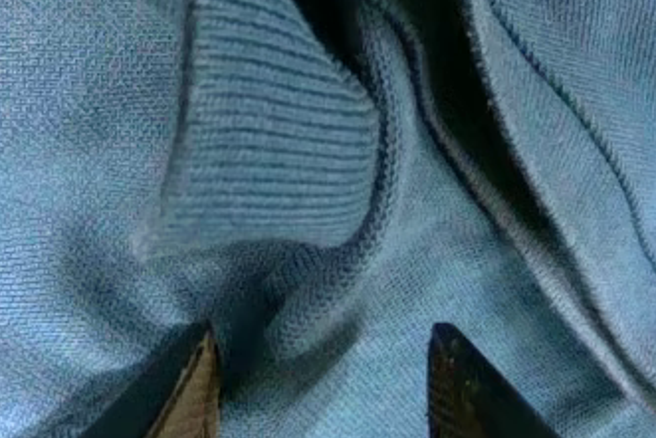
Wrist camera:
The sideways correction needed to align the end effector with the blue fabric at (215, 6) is 1.2 centimetres left.
